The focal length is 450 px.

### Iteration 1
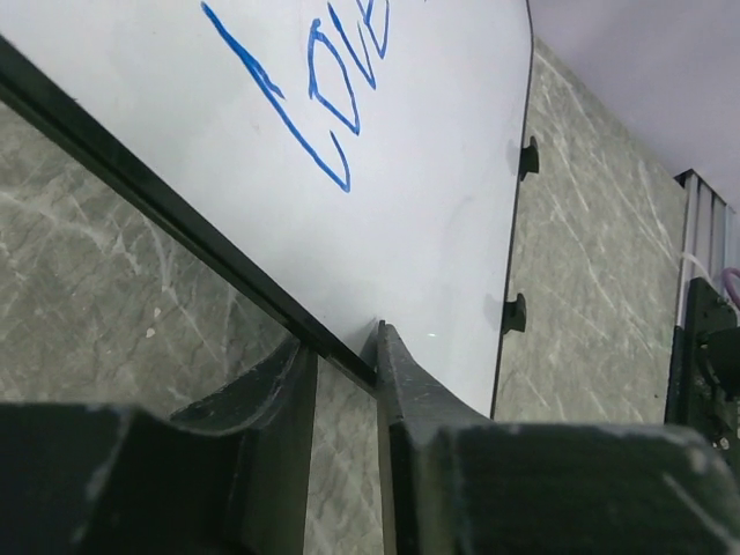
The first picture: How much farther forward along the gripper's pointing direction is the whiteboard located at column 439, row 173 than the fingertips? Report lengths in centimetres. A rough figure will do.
9

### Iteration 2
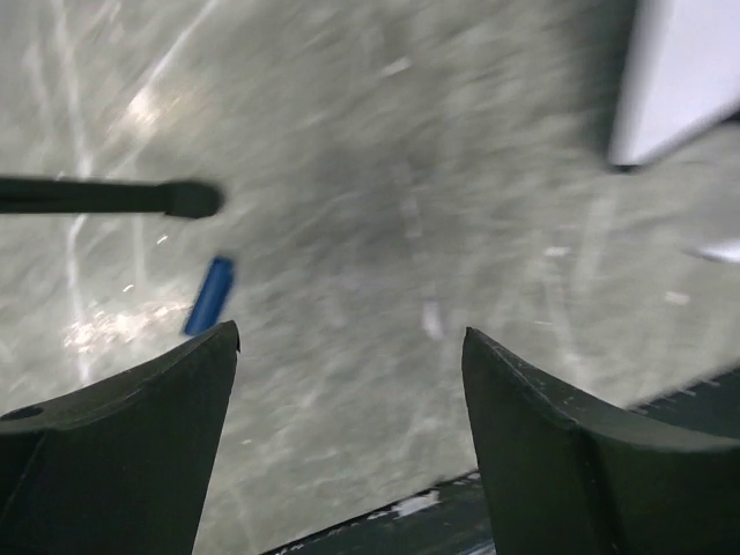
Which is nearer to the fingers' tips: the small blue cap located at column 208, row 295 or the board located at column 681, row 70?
small blue cap
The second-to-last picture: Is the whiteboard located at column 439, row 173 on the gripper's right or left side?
right
